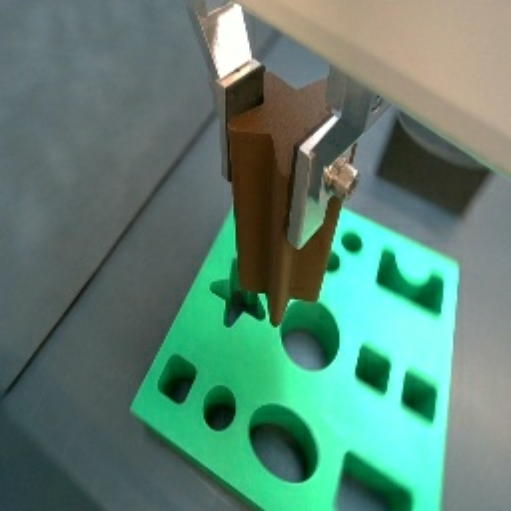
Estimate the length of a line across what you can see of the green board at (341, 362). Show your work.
True span ≈ 24.7 cm
Opposite edges: (161, 349), (449, 371)
Span in the image = √((449 − 161)² + (371 − 349)²) = 289 px
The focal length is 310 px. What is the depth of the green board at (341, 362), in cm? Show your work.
Distance = focal length × true span ÷ span in the image = 310 × 24.7 ÷ 289 = 26.5 cm
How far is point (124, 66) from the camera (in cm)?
38.2
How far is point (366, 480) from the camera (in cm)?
25.3
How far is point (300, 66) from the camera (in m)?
0.543
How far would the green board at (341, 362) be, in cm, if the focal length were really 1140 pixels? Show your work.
Distance = focal length × true span ÷ span in the image = 1140 × 24.7 ÷ 289 = 97.4 cm
